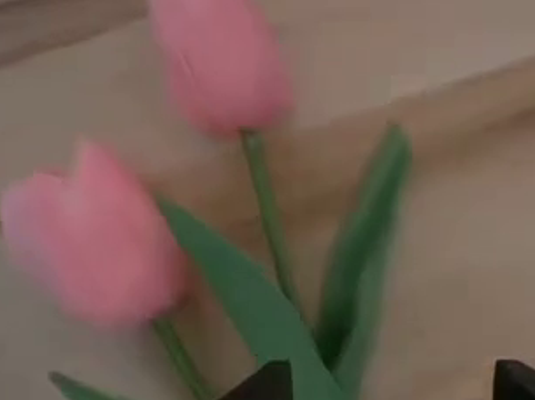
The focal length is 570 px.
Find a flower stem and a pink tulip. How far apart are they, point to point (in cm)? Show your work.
Flower stem: at (249, 137), depth: about 16.0 cm
Pink tulip: at (86, 234), depth: about 13.9 cm
Gap in the image plane: about 4.7 cm
Depth gap = 16.0 - 13.9 = 2.1 cm
Total distance = sqrt(gap in the image plane^2 + depth gap^2) = sqrt(4.7^2 + 2.1^2) = 5.1 cm
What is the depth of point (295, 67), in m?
0.16
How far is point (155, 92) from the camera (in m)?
0.16
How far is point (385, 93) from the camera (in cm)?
16.2
